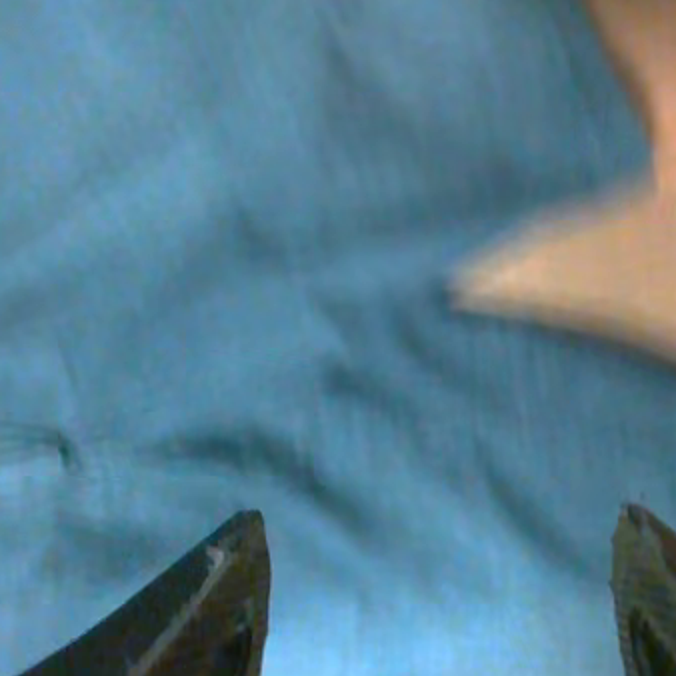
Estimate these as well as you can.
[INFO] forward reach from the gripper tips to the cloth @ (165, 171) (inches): 8.6
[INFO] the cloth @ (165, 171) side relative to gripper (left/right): left
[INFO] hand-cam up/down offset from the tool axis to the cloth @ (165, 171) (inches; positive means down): -0.5
